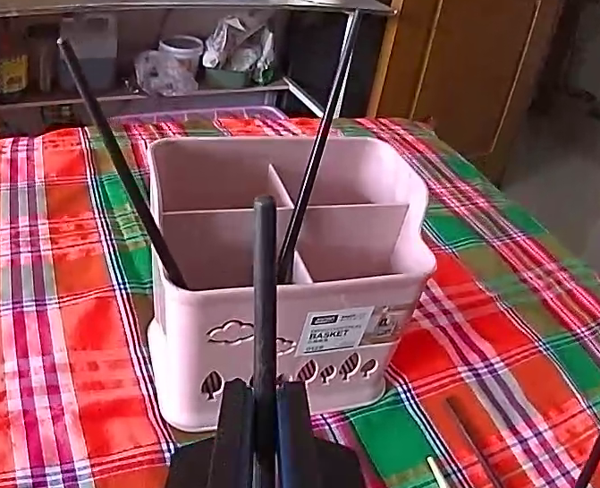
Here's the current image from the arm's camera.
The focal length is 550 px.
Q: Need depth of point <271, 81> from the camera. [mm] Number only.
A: 1619
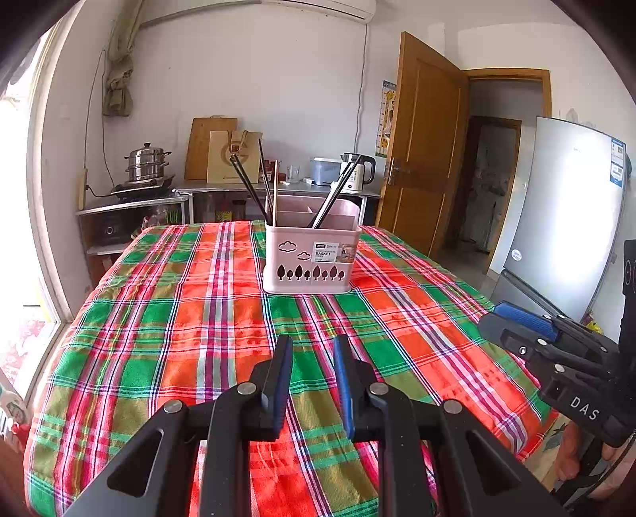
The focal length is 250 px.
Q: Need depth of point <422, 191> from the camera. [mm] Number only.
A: 1551
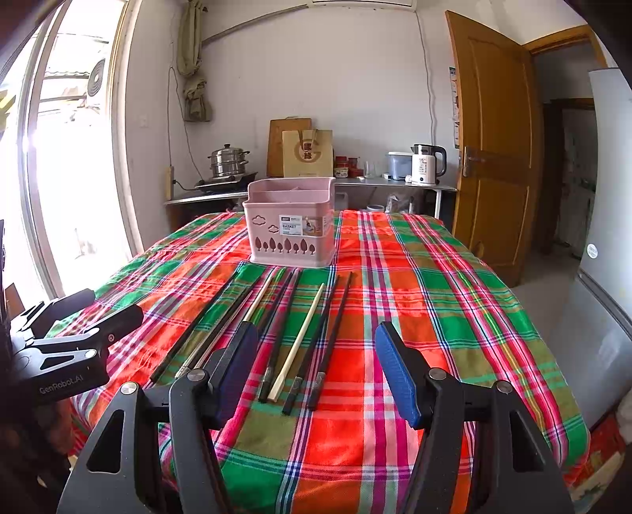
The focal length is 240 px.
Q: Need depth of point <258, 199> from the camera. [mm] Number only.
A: 423
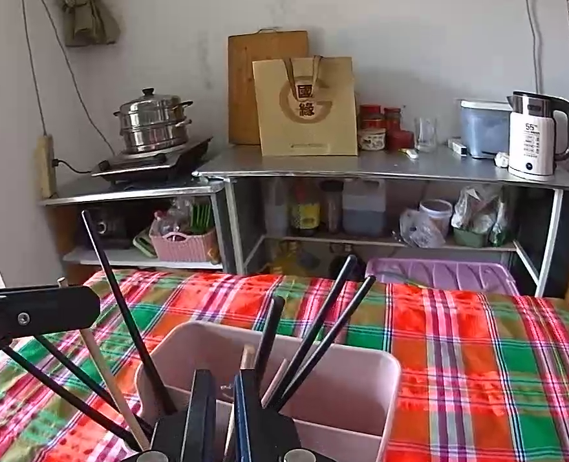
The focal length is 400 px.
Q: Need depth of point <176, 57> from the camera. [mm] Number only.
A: 1477
